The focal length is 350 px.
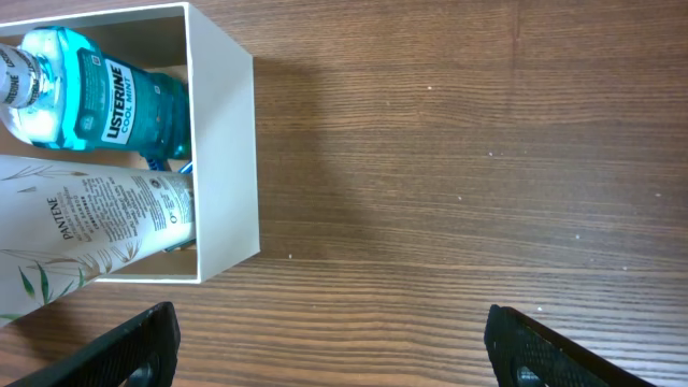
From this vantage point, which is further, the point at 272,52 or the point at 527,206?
the point at 272,52

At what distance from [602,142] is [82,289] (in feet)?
1.685

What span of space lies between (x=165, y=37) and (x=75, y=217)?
0.172 meters

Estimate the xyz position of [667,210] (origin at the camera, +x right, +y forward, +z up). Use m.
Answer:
(0.259, 0.274, -0.014)

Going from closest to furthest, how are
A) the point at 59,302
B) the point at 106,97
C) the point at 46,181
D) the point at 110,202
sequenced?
1. the point at 46,181
2. the point at 110,202
3. the point at 106,97
4. the point at 59,302

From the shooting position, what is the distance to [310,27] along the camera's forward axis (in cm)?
31.5

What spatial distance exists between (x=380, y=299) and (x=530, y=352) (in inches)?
9.73

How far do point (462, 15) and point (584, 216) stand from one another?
19.6 centimetres

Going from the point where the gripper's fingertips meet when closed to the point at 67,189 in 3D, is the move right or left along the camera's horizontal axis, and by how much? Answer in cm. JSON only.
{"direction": "left", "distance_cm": 13.4}

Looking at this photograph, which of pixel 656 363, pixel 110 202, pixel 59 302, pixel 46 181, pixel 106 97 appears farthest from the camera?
pixel 59 302

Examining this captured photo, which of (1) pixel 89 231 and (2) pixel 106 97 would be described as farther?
(2) pixel 106 97

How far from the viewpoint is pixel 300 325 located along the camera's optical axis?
328 millimetres

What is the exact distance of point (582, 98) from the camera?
0.281 metres

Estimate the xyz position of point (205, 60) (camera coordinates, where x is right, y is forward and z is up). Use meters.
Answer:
(-0.094, 0.242, 0.092)

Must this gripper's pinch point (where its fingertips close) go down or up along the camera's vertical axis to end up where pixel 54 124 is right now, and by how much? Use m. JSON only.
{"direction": "up", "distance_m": 0.076}

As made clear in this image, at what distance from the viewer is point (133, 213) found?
0.647 feet

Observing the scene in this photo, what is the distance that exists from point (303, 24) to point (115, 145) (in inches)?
7.41

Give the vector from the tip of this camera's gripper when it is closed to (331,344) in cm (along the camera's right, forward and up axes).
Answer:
(-0.8, 22.9, -10.6)

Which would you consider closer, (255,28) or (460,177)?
(460,177)

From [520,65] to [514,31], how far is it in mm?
28

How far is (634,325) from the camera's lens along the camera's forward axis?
0.922 feet

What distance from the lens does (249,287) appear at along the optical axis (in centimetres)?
33.4

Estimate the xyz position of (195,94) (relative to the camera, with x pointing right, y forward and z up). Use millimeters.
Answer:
(-95, 226, 64)

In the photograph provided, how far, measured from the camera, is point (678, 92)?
0.885ft

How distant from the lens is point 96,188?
0.183 meters

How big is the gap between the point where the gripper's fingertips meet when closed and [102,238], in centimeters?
14.5

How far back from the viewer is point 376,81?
307 millimetres
